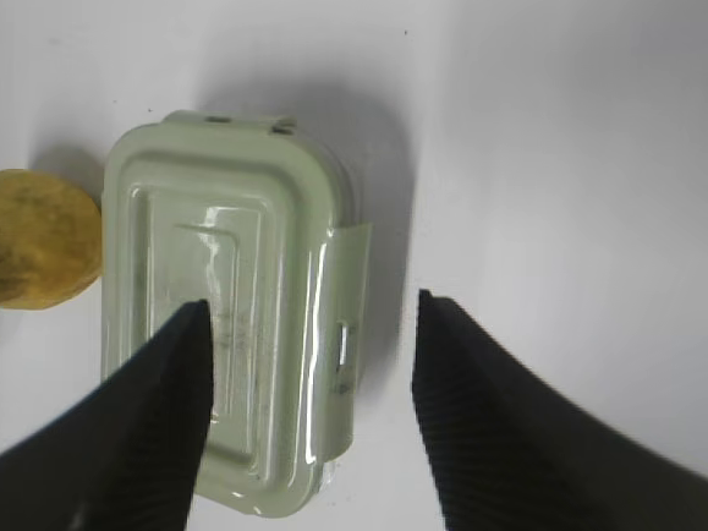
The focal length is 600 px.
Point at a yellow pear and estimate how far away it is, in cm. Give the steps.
Location: (21, 236)
Edge pixels: (13, 170), (13, 307)
Size in the image = 307 − 170 = 137 px
Actual size ≈ 6.3 cm
Depth = focal length × actual size / size in the image = 600 × 6.3 / 137 = 27.6 cm
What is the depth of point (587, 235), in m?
0.211
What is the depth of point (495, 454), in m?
0.077
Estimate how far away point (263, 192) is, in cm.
19.6
